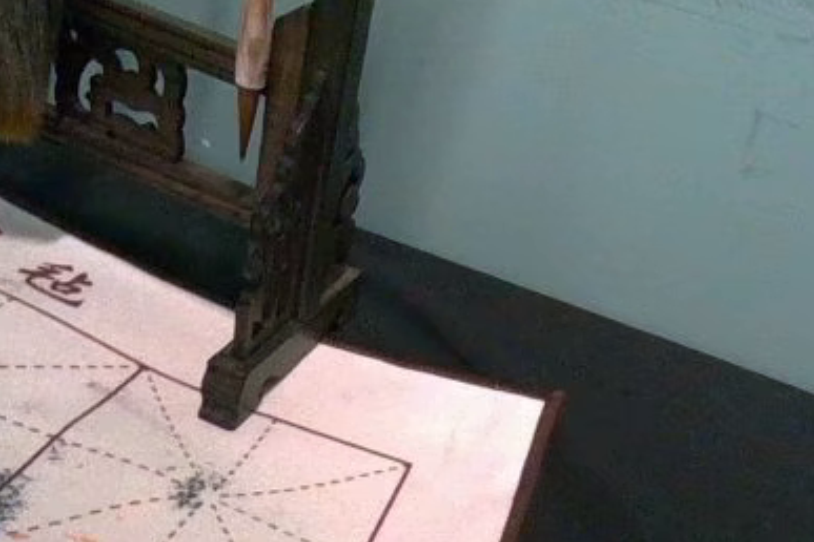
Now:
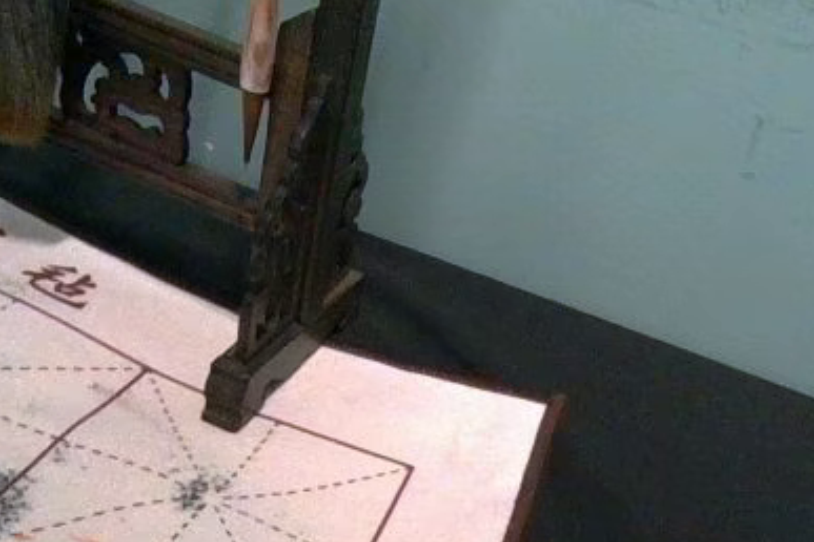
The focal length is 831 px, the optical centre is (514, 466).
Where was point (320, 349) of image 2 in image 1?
[318, 347]
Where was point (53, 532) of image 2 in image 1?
[49, 531]
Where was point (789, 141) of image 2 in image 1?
[788, 136]
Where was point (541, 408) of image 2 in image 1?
[540, 405]
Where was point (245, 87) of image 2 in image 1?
[240, 82]
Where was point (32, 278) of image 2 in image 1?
[28, 276]
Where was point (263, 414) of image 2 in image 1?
[261, 412]
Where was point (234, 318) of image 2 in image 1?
[231, 315]
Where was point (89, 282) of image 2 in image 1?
[85, 280]
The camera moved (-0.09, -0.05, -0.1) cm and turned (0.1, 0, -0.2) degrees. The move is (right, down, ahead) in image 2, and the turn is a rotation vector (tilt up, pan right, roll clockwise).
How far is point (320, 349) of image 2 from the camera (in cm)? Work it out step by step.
In image 1: (318, 347)
Lens distortion: small
With the camera's turn undone = (318, 347) rotated by (-0.1, 0, 0.2) degrees = (318, 348)
Disparity in x = 318 − 320 = -2 px, too small to triangulate
Depth ≈ 32.9 cm
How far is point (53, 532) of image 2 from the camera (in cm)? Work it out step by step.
In image 1: (49, 531)
Lens distortion: small
With the camera's turn undone = (49, 531) rotated by (-0.1, 0, 0.2) degrees = (49, 531)
Disparity in x = 49 − 53 = -4 px, too small to triangulate
Depth ≈ 22.8 cm
